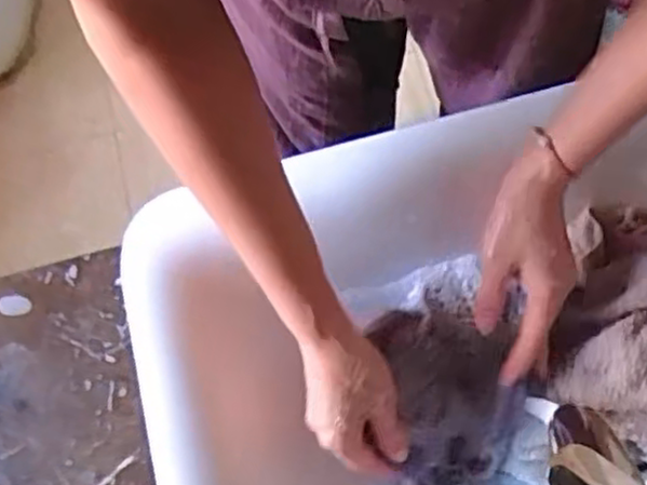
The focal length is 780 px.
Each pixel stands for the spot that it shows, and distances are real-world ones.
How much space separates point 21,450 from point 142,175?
823 millimetres

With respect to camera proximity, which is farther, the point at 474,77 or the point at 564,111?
the point at 474,77

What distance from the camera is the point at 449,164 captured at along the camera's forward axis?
0.630 metres

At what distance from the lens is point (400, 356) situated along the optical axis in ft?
1.864

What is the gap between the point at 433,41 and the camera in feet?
2.121

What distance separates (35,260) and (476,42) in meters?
1.023

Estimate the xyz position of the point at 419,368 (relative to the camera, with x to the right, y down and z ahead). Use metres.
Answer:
(0.073, 0.096, 0.585)

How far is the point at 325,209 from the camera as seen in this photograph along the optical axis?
639mm

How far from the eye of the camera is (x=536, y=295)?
1.766ft

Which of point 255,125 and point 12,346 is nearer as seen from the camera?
point 255,125

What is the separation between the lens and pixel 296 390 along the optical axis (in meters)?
0.602

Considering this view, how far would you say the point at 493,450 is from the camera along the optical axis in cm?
58.5

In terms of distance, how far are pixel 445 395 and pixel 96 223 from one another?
3.172 ft

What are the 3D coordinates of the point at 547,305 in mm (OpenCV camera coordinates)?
(159, 44, 539)

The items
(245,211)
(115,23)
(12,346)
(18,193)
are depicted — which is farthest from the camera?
(18,193)

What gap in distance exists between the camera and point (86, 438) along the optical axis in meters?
0.655

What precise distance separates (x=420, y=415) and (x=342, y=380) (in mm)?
99

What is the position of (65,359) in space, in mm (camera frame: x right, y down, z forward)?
(-219, 100, 680)

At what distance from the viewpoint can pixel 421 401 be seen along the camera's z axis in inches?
22.78

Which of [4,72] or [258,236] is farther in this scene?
[4,72]

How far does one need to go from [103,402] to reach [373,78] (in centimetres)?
52.7

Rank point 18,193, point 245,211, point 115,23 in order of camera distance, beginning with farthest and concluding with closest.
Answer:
point 18,193
point 245,211
point 115,23

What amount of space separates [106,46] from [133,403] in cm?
32.9
